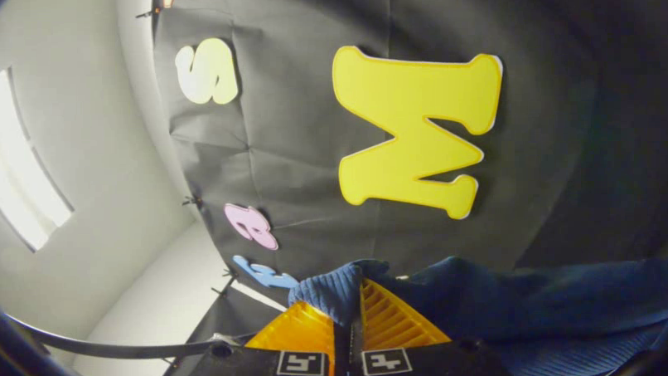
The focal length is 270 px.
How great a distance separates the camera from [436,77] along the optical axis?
36.7 cm

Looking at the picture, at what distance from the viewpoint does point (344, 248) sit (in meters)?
0.691

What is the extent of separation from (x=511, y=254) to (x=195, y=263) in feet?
7.172

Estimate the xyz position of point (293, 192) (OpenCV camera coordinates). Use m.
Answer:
(-0.101, 0.013, 0.665)

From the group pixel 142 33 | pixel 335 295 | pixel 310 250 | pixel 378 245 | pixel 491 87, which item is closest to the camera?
pixel 335 295

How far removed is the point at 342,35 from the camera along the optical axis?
0.397 m

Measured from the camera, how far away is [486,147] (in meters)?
0.399

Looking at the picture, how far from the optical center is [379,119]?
0.454m

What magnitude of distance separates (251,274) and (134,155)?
1.417m

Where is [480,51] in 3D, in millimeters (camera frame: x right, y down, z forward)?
(223, -233, 311)

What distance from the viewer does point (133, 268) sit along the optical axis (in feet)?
5.635

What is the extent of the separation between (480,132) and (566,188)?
0.727 ft

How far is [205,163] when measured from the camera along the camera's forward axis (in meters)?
0.801

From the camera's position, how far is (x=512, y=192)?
1.374ft

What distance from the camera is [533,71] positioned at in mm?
288

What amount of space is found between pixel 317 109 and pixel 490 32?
362 millimetres

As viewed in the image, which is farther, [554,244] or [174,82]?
[174,82]

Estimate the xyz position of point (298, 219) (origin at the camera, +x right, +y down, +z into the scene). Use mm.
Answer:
(-95, 97, 711)

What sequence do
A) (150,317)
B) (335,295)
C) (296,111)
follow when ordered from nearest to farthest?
(335,295) < (296,111) < (150,317)

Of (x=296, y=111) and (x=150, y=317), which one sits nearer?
(x=296, y=111)

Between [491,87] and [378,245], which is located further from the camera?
[378,245]

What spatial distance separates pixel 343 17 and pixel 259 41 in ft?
0.695

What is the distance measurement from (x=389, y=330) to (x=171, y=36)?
36.52 inches
